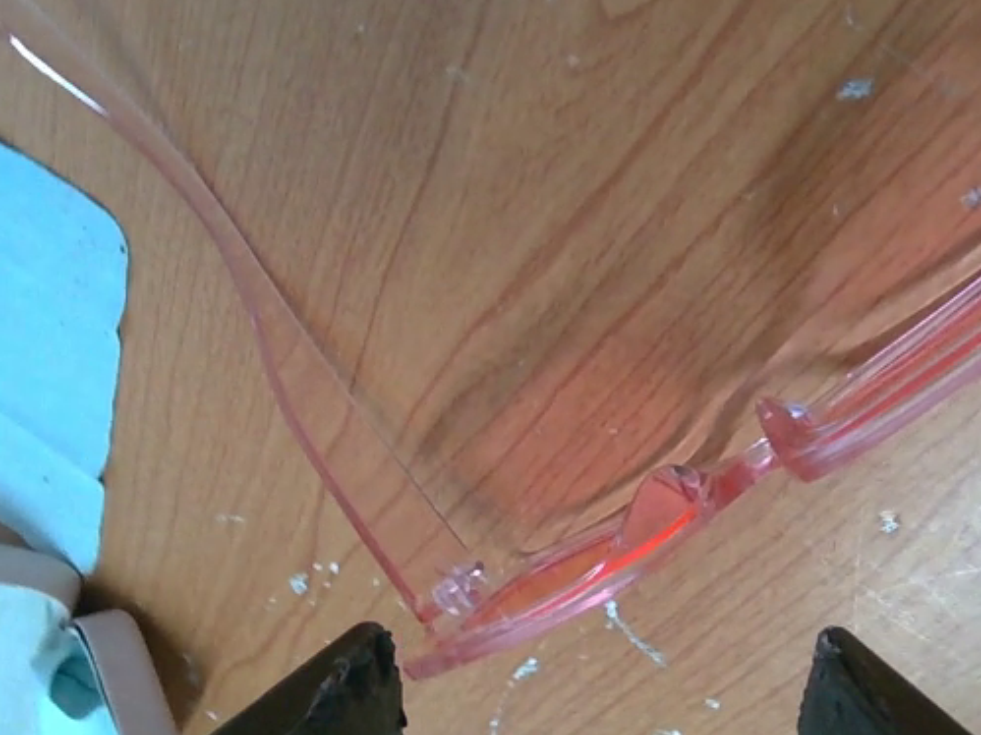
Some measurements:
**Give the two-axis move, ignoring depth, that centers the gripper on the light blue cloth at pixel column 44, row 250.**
137 millimeters left, 18 millimeters up

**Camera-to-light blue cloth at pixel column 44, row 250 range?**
About 186 millimeters

